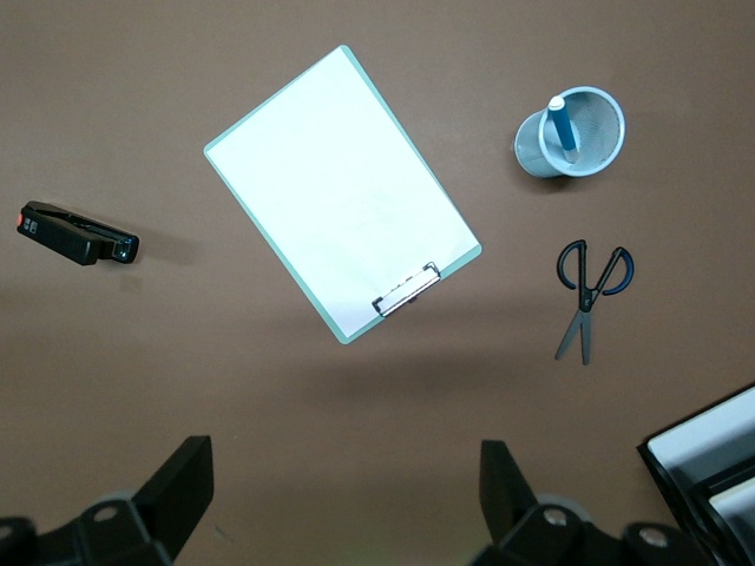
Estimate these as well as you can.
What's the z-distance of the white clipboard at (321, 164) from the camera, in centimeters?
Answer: Close to 57.1 centimeters.
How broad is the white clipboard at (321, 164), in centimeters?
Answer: Just about 21.9 centimeters.
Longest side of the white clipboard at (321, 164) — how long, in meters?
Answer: Somewhere around 0.307 meters.
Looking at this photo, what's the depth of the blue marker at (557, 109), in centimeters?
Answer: Around 45.0 centimeters.
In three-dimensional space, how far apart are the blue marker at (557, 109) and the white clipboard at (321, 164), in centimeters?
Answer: Just about 27.8 centimeters.
